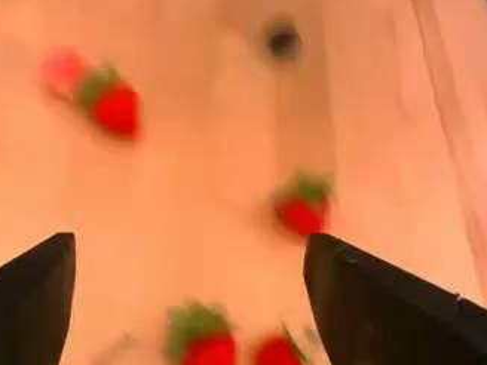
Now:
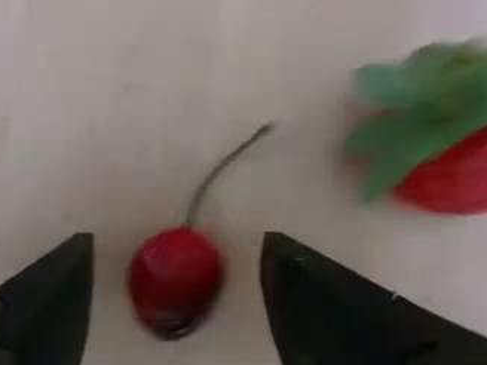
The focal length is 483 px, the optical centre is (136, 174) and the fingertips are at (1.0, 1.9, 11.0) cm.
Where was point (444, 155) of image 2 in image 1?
[197, 346]
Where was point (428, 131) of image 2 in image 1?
[189, 335]
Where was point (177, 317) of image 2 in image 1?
out of view
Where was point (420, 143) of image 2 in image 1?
[186, 340]
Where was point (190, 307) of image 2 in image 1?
out of view
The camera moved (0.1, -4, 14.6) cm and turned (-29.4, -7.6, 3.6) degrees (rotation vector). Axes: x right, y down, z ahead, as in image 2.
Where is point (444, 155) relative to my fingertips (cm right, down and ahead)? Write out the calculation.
Same point in image 1: (197, 346)
Lens distortion: small
Without the rotation = (197, 346) rotated by (29.4, 7.6, -3.6) degrees = (264, 85)
Parallax in x = 264 - 444 = -180 px
Pixels from centre = 264 - 136 = 128 px
Depth = (focal length * move right - pixels from centre * move ahead) / parallax = (483 * 0.1 - 128 * 14.6) / (-180) = (48.3 - 1868.8) / (-180) = -1820.5 / (-180) = 10.1 cm
Right of the camera = (x - centre x) * depth / focal length = (444 - 136) * 10.1 / 483 = 6.4 cm
Down from the camera = (y - centre y) * depth / focal length = (155 - 174) * 10.1 / 483 = -0.4 cm
From the fingertips = (right, down, depth) - fingertips = (6.4, -0.4, 10.1) - (1.0, 1.9, 11.0) = (5.4, -2.3, -0.9) cm
If I closed now, would that point be between the fingertips? no
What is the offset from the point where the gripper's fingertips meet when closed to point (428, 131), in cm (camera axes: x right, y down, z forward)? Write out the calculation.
Same point in image 1: (189, 335)
Lens distortion: small
Without the rotation = (189, 335) rotated by (29.4, 7.6, -3.6) degrees = (256, 75)
Parallax in x = 256 - 428 = -172 px
Pixels from centre = 256 - 136 = 120 px
Depth = (focal length * move right - pixels from centre * move ahead) / parallax = (483 * 0.1 - 120 * 14.6) / (-172) = (48.3 - 1752) / (-172) = -1703.7 / (-172) = 9.9 cm
Right of the camera = (x - centre x) * depth / focal length = (428 - 136) * 9.9 / 483 = 6.0 cm
Down from the camera = (y - centre y) * depth / focal length = (131 - 174) * 9.9 / 483 = -0.9 cm
From the fingertips = (right, down, depth) - fingertips = (6.0, -0.9, 9.9) - (1.0, 1.9, 11.0) = (5.0, -2.8, -1.1) cm
If I closed now, would that point be between the fingertips? no
